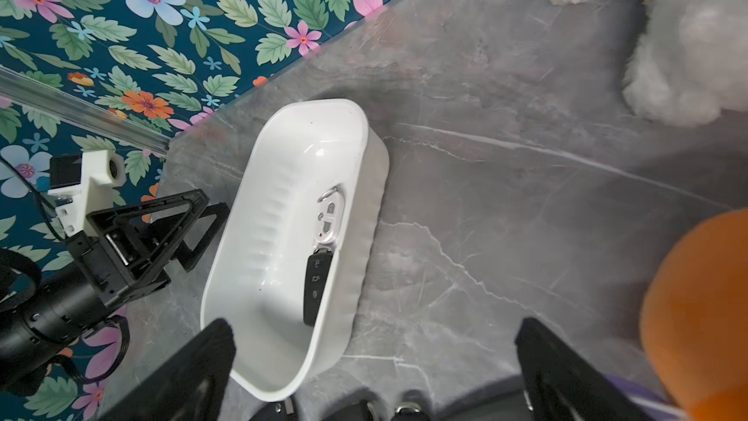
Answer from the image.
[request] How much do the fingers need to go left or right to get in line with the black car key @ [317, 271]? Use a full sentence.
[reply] With respect to the gripper tips, the lateral displacement of the black car key @ [317, 271] is 4.6 centimeters to the left.
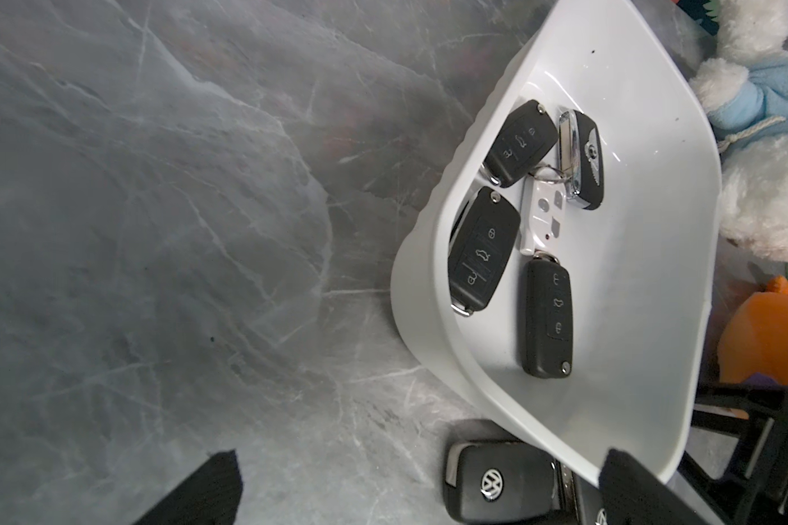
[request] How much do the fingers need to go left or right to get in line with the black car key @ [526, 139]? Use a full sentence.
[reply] With respect to the gripper tips, the lateral displacement of the black car key @ [526, 139] is 6.0 centimeters to the right.
